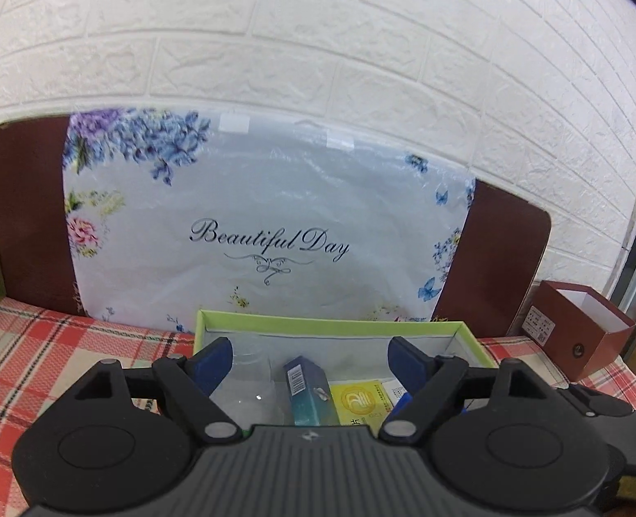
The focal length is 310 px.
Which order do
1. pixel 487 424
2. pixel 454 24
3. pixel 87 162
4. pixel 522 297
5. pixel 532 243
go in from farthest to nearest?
pixel 522 297
pixel 532 243
pixel 454 24
pixel 87 162
pixel 487 424

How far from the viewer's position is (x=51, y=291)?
285 mm

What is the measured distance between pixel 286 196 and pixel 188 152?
108 mm

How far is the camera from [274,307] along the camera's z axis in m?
0.36

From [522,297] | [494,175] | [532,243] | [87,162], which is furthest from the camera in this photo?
[522,297]

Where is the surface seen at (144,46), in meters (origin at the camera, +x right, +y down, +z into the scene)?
(-0.179, -0.224, 0.221)

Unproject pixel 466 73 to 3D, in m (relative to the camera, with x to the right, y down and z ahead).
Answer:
(0.186, -0.232, 0.297)

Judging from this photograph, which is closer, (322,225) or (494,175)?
(322,225)

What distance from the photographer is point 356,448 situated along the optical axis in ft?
0.17

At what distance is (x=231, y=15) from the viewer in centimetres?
22.9

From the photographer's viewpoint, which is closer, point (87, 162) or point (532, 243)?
point (87, 162)

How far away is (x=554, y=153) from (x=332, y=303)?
440 millimetres

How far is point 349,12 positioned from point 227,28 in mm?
131

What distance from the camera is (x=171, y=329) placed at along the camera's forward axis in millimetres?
343

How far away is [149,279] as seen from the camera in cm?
30.8

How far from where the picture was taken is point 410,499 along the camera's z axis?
3.8 cm

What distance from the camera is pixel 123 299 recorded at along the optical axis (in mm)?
312

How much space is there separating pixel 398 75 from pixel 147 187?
0.966ft

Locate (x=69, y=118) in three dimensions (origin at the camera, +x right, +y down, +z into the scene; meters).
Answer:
(-0.264, -0.153, 0.218)

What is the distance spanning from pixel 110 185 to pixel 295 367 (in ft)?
0.86

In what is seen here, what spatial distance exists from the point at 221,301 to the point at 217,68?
0.849 ft

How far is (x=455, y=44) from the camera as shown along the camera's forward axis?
0.912 ft
